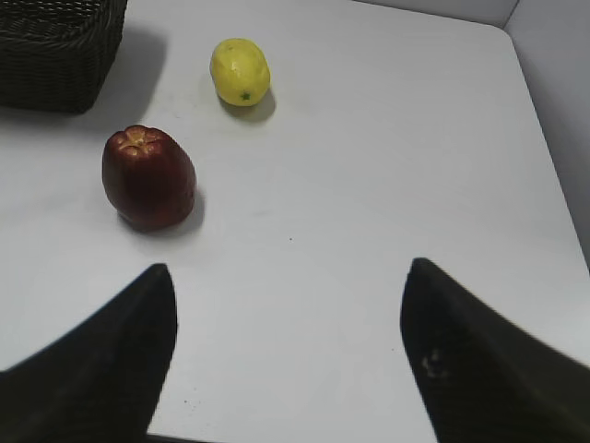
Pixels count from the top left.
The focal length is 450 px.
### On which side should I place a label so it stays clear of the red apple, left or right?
right

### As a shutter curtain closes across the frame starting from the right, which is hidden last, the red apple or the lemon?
the red apple

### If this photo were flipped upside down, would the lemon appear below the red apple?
yes

